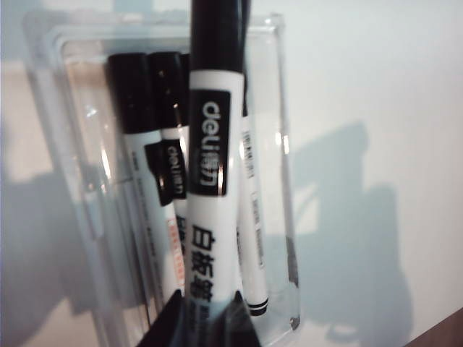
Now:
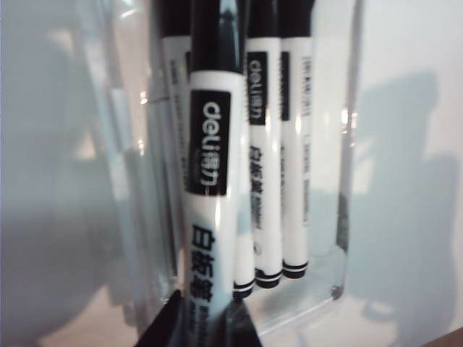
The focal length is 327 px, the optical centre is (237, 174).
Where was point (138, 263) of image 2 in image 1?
[115, 322]
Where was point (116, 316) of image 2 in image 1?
out of view
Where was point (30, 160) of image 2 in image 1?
[14, 248]
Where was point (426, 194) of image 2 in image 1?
[369, 220]
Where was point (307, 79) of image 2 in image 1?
[248, 148]
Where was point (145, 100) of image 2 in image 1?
[112, 180]
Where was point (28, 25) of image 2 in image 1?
[7, 138]
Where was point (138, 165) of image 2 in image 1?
[109, 236]
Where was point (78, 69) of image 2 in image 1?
[52, 166]
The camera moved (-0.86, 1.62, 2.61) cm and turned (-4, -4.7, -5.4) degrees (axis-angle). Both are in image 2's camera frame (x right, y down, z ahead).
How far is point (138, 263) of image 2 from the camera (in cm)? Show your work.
In image 1: (115, 322)
Lens distortion: small
With the camera's turn undone = (115, 322) rotated by (4, 4.7, 5.4) degrees = (136, 282)
Parallax in y = 282 - 263 = 19 px
Pixels from centre = 282 - 174 = 108 px
Depth = (focal length × move down - pixels from centre × move ahead) / parallax = (327 × 1.62 - 108 × 2.61) / 19 = (529.74 - 281.88) / 19 = 247.86 / 19 = 13.0 cm
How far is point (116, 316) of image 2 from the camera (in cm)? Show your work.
In image 1: out of view, so can't triangulate
Estimated depth ≈ 14.1 cm
